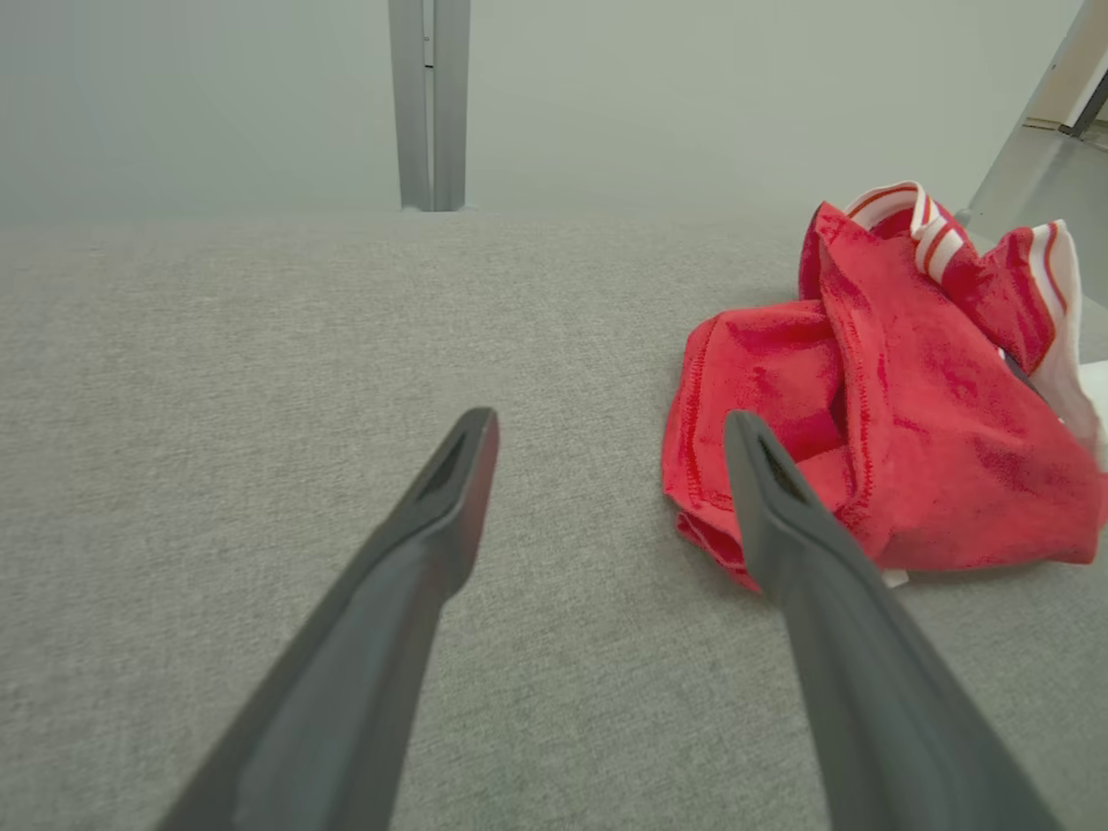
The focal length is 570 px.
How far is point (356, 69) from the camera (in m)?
0.566
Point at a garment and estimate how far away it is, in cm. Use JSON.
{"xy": [963, 469], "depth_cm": 20.1}
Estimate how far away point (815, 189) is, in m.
0.896
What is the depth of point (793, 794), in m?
0.157
